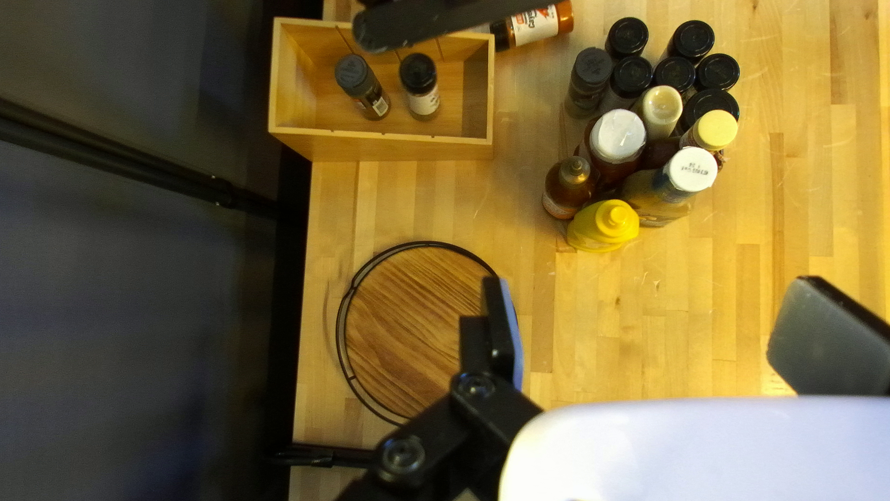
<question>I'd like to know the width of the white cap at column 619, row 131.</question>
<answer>That'd be about 56 millimeters.</answer>
